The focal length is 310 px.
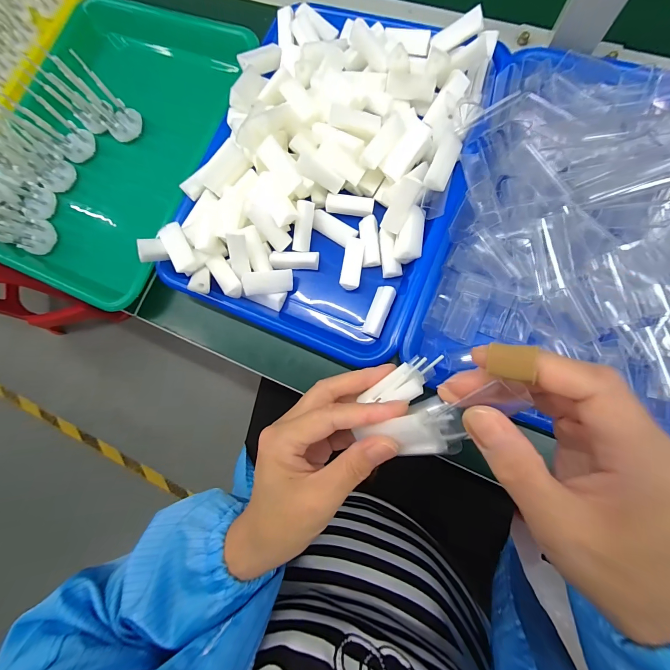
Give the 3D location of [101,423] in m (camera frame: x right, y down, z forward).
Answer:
(-0.801, 0.305, 1.052)

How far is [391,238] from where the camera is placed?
0.28 m

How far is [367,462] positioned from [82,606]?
0.838 feet

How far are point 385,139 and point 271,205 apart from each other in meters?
0.12

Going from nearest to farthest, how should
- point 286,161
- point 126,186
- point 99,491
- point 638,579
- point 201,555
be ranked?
point 638,579 < point 201,555 < point 286,161 < point 126,186 < point 99,491

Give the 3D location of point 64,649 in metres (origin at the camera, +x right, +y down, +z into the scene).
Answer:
(-0.176, 0.205, 0.199)

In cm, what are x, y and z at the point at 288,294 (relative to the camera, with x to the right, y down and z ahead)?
(-4.6, -4.0, 30.3)

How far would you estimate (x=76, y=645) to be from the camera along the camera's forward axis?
19.9 cm

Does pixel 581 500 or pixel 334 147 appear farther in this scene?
pixel 334 147

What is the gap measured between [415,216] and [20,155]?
0.42m

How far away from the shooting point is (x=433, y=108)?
0.29 metres

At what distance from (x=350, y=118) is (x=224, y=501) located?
343mm

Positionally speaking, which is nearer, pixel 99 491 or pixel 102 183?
pixel 102 183

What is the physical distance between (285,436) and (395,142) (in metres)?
0.26

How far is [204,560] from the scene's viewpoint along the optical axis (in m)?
0.21

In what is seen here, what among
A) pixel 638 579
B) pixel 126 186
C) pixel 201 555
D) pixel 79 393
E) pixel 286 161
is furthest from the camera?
pixel 79 393

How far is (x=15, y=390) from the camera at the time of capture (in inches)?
41.59

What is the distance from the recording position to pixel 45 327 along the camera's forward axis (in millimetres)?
980

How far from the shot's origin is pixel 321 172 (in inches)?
10.93

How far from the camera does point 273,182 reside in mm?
278

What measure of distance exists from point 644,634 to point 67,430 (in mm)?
1355

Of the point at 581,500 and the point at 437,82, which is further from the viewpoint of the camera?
the point at 437,82

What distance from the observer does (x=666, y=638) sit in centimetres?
13.5
